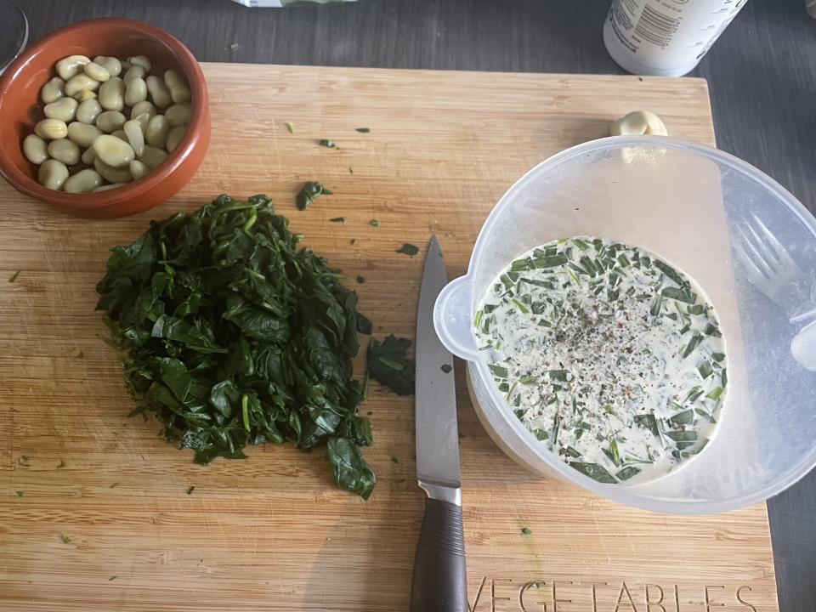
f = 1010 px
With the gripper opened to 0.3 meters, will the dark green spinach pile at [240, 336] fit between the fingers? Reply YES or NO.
YES
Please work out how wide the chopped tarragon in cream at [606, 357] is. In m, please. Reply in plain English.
About 0.106 meters.
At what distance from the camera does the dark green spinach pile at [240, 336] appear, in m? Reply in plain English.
I'd estimate 0.469 meters.
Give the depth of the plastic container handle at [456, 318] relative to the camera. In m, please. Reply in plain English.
About 0.434 meters from the camera.
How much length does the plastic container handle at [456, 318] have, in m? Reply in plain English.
Around 0.033 meters long.
